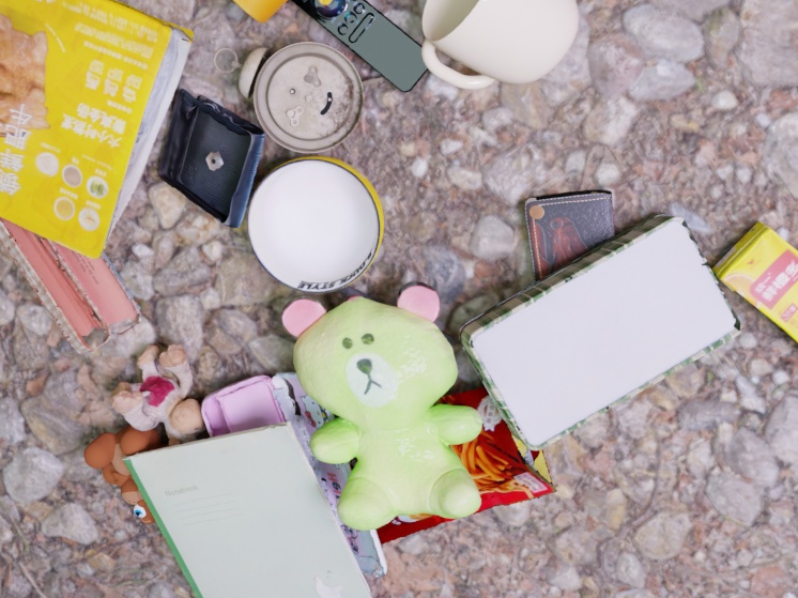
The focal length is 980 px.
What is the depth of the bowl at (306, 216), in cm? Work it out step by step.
Endpoints: (245, 220), (383, 220)
True span ≈ 12.0 cm
Span in the image = 383 - 245 = 138 px
Distance = focal length * true span / span in the image = 980 * 12.0 / 138 = 85.2 cm
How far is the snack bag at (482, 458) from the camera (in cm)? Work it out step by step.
Endpoints: (377, 532), (551, 479)
True span ≈ 16.6 cm
Span in the image = sqrt((551 - 377)^2 + (532 - 479)^2) = 182 px
Distance = focal length * true span / span in the image = 980 * 16.6 / 182 = 89.4 cm
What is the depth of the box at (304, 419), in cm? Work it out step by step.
Endpoints: (202, 402), (386, 567)
True span ≈ 23.1 cm
Span in the image = sqrt((386 - 202)^2 + (567 - 402)^2) = 247 px
Distance = focal length * true span / span in the image = 980 * 23.1 / 247 = 91.7 cm
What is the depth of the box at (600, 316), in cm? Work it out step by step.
Endpoints: (487, 393), (708, 265)
True span ≈ 20.8 cm
Span in the image = sqrt((708 - 487)^2 + (393 - 265)^2) = 255 px
Distance = focal length * true span / span in the image = 980 * 20.8 / 255 = 79.9 cm
